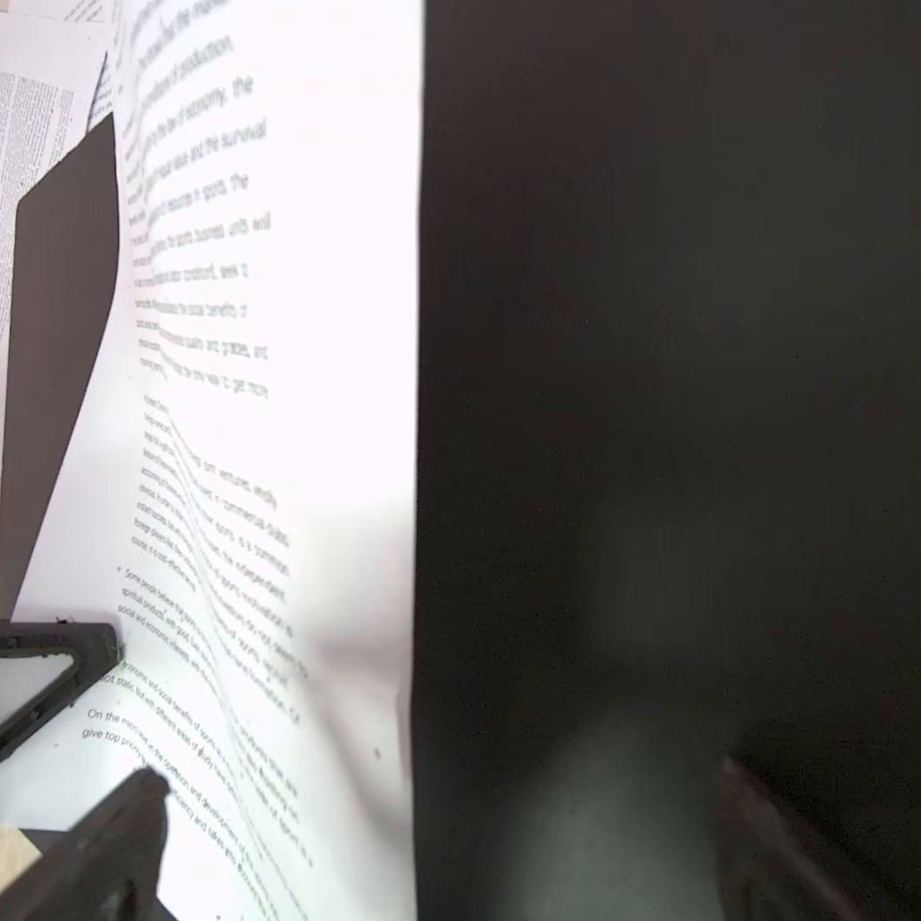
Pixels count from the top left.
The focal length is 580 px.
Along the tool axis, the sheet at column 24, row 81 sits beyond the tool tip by 0.34 meters.
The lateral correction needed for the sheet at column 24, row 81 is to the left.
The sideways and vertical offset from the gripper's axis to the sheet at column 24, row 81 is 0.24 meters left and 0.12 meters up.
